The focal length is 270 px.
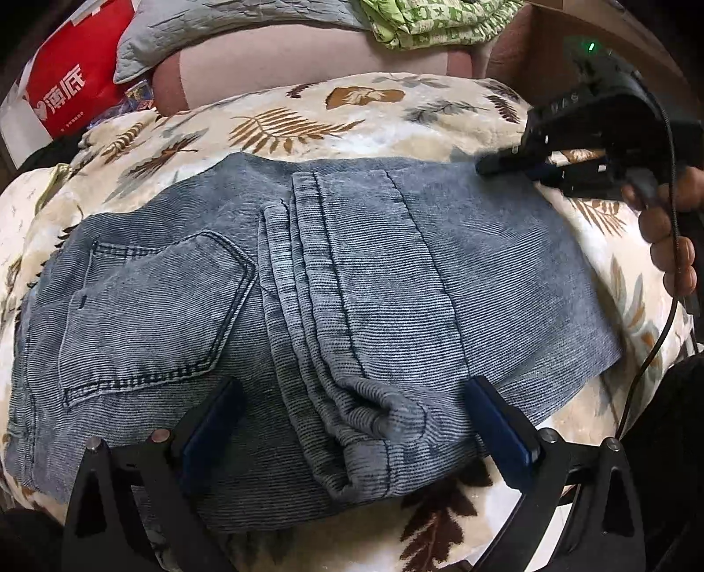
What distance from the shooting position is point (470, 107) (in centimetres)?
30.4

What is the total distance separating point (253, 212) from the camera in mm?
152

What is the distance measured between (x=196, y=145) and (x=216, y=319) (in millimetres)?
258

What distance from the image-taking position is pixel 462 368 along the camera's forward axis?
0.327 ft

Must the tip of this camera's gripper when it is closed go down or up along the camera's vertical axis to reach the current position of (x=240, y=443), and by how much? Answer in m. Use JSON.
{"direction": "down", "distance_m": 0.019}

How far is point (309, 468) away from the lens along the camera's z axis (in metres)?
0.083

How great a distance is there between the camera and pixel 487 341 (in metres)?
0.106

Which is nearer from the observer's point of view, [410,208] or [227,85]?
[410,208]

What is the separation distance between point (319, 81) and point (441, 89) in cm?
24.1

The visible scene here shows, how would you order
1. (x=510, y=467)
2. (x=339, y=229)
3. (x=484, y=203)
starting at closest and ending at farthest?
(x=510, y=467), (x=339, y=229), (x=484, y=203)

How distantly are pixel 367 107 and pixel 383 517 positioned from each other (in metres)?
0.388

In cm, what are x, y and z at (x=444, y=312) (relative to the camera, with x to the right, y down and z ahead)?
(4.0, 0.5, 11.1)

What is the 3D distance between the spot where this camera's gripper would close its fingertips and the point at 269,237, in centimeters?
8.0

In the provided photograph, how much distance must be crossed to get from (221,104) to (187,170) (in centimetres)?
26.0

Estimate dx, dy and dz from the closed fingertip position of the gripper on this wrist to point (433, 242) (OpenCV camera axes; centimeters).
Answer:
(4.2, -6.5, 0.0)

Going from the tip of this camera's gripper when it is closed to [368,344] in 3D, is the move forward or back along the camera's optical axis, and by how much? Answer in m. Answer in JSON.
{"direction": "back", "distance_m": 0.028}

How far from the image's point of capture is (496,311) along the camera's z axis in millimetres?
112

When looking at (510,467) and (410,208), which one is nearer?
(510,467)

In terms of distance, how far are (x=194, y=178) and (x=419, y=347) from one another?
196 mm

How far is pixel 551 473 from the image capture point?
43 mm

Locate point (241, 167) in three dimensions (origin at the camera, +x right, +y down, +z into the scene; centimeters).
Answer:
(-8.1, -9.9, 17.0)

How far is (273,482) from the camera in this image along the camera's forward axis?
79 millimetres

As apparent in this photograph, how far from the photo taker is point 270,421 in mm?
93

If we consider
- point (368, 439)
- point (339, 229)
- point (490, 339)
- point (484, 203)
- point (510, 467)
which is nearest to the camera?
point (510, 467)

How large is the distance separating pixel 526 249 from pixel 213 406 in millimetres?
171

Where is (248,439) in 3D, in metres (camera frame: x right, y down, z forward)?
(-0.039, 0.053, 0.088)

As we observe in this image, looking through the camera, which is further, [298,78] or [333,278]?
[298,78]
